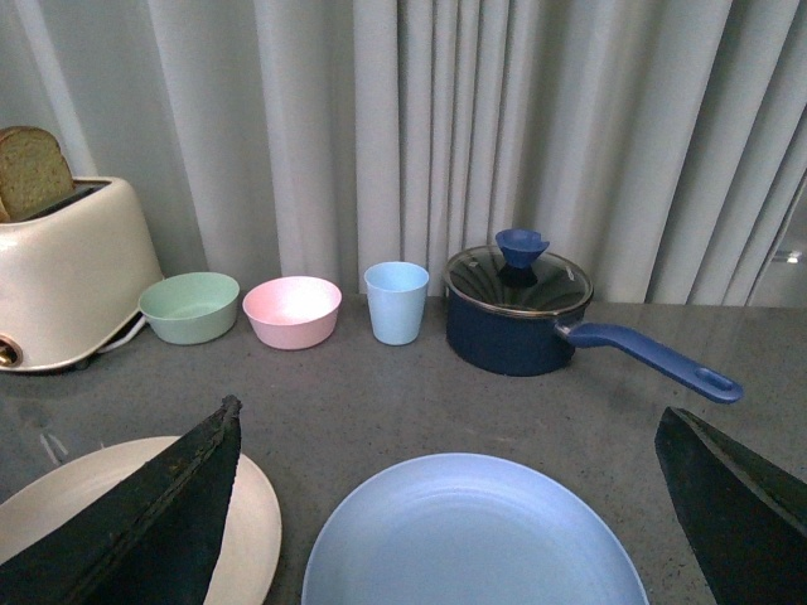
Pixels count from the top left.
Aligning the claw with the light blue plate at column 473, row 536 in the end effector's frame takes 4.4 centimeters right and 27.1 centimeters down.
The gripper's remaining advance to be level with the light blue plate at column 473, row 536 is 16.7 centimeters.
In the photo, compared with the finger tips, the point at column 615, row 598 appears lower.
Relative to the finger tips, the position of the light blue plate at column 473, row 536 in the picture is lower.
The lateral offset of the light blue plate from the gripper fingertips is 4.4 centimeters right.
